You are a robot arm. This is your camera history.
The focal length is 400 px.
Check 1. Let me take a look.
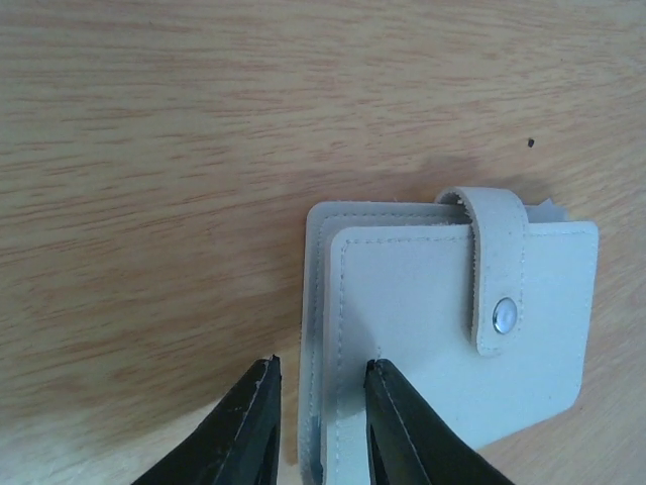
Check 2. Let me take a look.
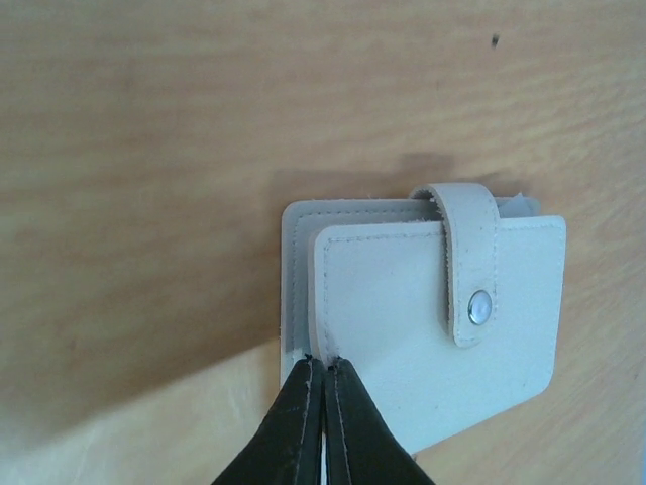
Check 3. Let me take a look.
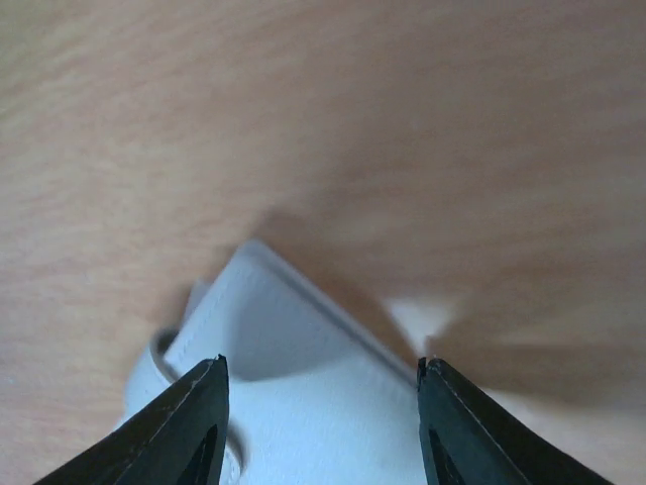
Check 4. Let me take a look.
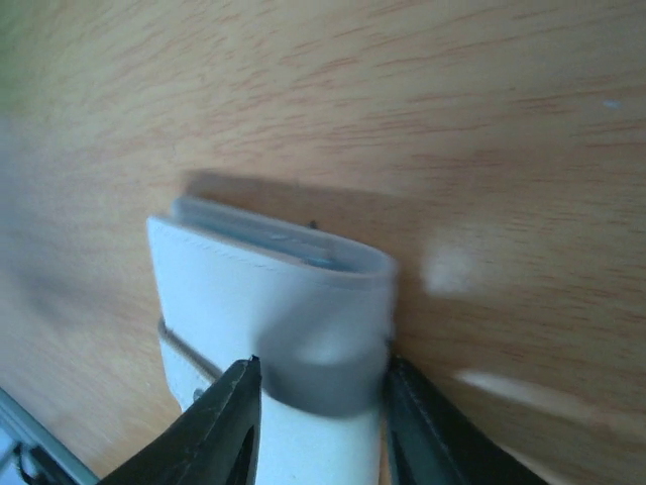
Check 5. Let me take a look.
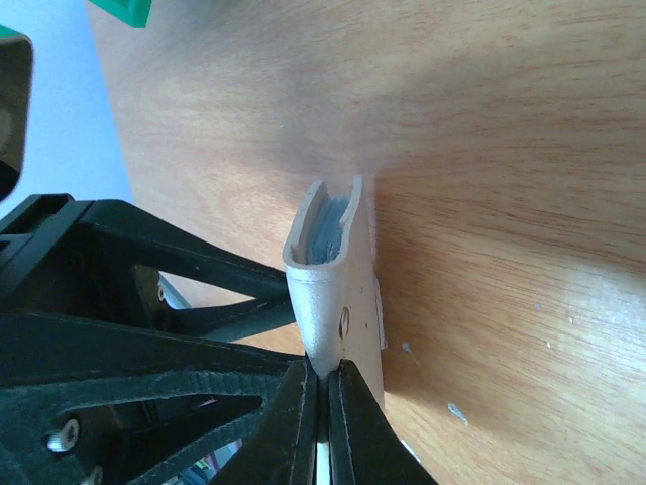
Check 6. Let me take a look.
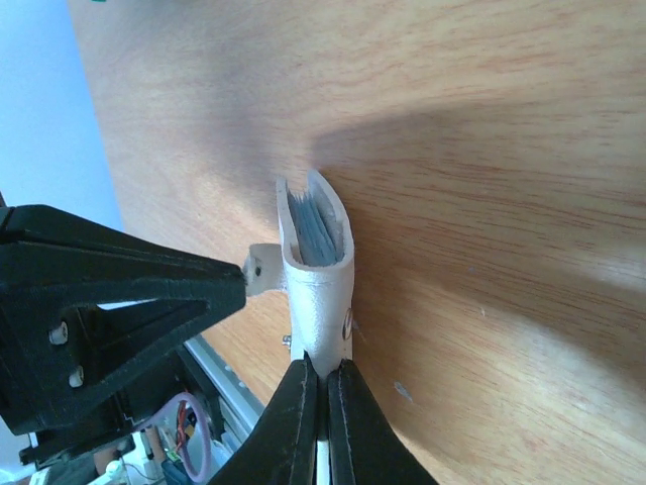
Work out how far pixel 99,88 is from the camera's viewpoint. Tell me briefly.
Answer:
Around 46.3 centimetres.
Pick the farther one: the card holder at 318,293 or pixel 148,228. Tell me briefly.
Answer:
Pixel 148,228 lies farther out.
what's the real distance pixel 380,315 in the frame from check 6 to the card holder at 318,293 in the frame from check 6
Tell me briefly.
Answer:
Approximately 6.8 centimetres.
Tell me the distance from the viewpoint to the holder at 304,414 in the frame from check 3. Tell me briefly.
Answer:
10.8 centimetres from the camera.
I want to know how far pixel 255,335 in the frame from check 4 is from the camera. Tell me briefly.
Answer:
10.1 centimetres, roughly.
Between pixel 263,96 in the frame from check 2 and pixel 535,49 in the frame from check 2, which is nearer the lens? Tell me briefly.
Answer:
That would be pixel 263,96 in the frame from check 2.
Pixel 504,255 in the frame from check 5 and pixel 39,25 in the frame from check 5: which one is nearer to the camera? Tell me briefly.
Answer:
Pixel 504,255 in the frame from check 5 is in front.
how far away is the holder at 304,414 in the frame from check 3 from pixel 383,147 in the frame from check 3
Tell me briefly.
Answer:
Somewhere around 7.4 centimetres.
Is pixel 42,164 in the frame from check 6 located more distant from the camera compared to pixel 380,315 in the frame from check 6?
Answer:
yes
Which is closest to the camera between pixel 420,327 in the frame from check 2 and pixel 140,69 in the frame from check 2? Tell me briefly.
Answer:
Pixel 140,69 in the frame from check 2, I think.
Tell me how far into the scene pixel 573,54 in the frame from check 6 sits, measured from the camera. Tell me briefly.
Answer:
7.2 centimetres.
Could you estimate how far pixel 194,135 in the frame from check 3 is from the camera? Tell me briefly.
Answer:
Looks like 10.3 centimetres.
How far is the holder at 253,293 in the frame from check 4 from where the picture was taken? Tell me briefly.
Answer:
Its depth is about 9.6 centimetres.
